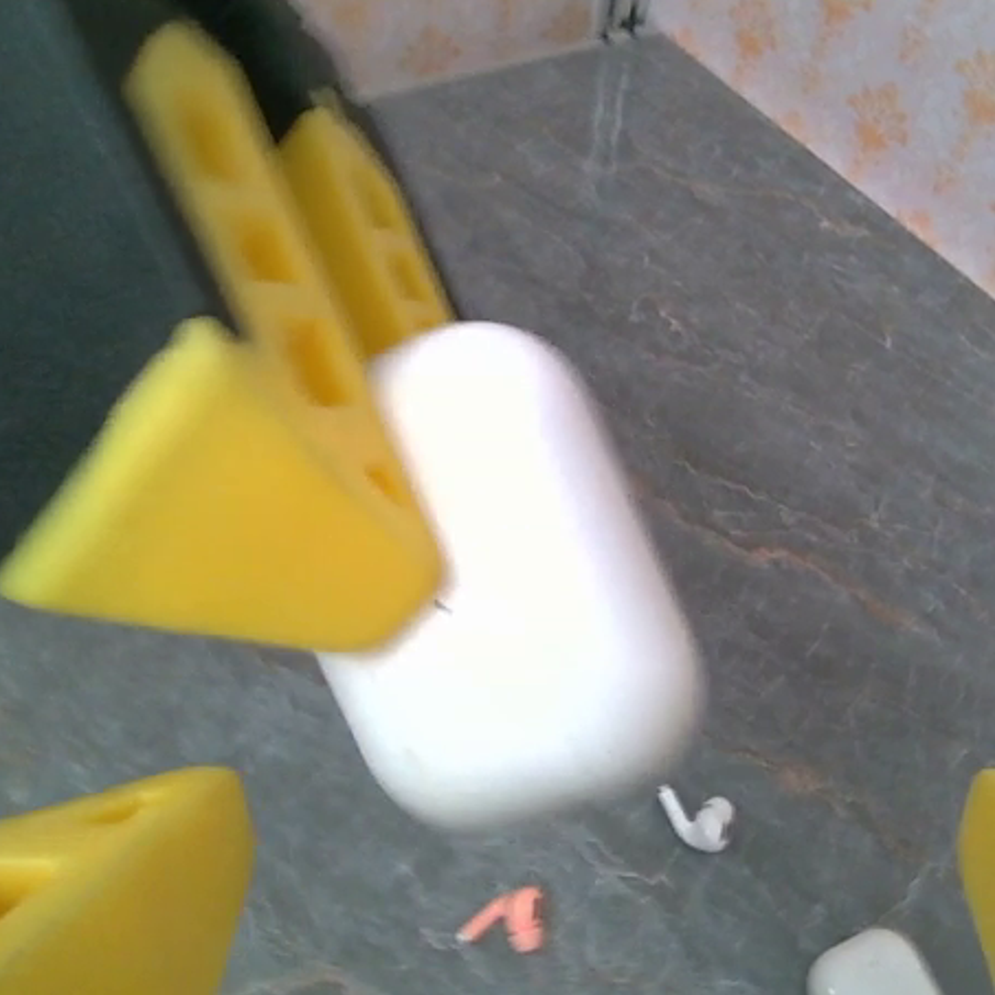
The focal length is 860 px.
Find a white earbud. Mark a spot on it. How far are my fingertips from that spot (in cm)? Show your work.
Where the fingertips would meet: pixel (607, 810), depth ~ 9.3 cm
White earbud: pixel (706, 833), depth ~ 33.9 cm
Ahead = object depth - fingertip depth = 33.9 - 9.3 = 24.6 cm
Right of the fingertips ~ 4.0 cm
Down from the fingertips ~ 10.2 cm
Total distance = sqrt(ahead**2 + right**2 + down**2) = sqrt(24.6**2 + 4.0**2 + 10.2**2) = 26.9 cm
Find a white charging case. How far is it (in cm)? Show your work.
Pixel: (543, 692)
Edge pixels: (383, 356), (571, 804)
Apparent span = sqrt((571 - 383)**2 + (804 - 356)**2) = 486 px
True span ~ 5.7 cm
Depth = focal length * true span / apparent span = 860 * 5.7 / 486 = 10.1 cm
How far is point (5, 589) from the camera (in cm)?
8.0
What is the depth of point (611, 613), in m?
0.10
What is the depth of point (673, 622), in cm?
10.4
